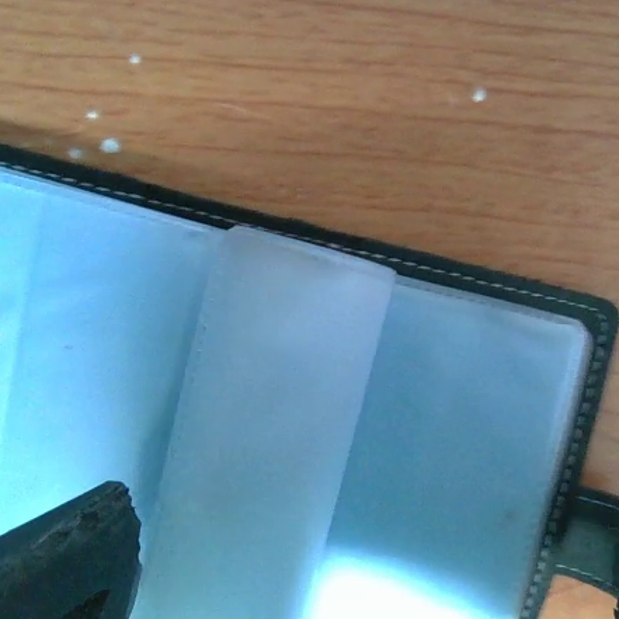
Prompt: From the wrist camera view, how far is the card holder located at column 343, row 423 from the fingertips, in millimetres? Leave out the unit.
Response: 21

